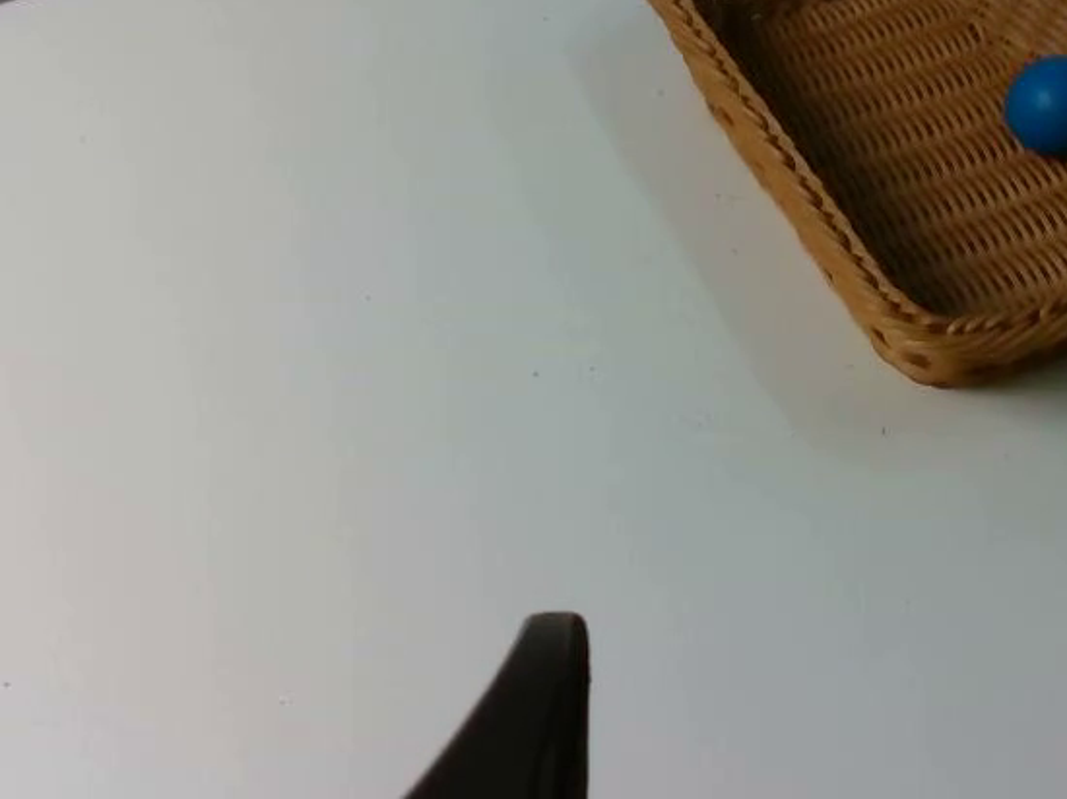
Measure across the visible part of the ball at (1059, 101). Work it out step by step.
Real size ≈ 4.3 cm
Opposite edges: (1059, 57), (1059, 156)
Size in the image = 156 - 57 = 99 px
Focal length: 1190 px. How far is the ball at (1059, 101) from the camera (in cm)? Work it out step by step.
Depth = focal length * real size / size in the image = 1190 * 4.3 / 99 = 51.7 cm
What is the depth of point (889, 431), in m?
0.456
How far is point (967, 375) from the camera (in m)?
0.461
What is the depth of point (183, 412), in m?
0.471
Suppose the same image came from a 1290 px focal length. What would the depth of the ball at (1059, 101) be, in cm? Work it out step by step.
Depth = focal length * real size / size in the image = 1290 * 4.3 / 99 = 56.0 cm
